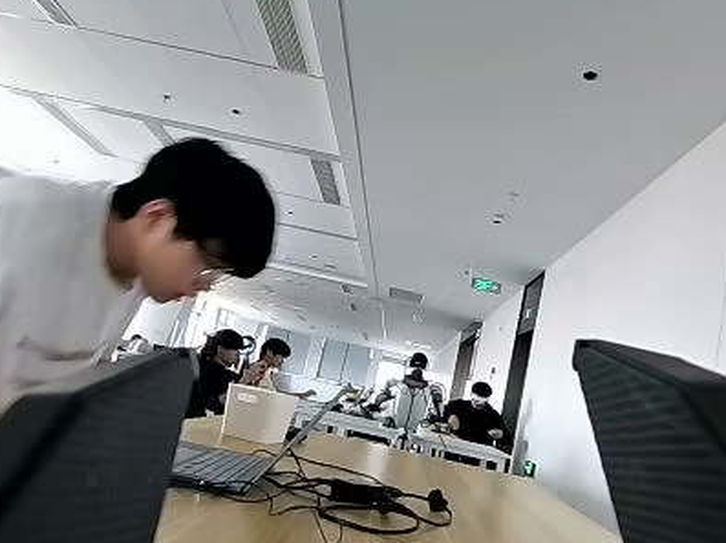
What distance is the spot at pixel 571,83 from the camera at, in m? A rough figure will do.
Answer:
about 2.0 m
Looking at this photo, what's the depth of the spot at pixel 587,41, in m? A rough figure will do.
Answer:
about 1.8 m
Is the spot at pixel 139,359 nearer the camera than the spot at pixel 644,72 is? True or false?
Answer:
true
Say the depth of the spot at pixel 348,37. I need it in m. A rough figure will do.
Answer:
about 2.0 m
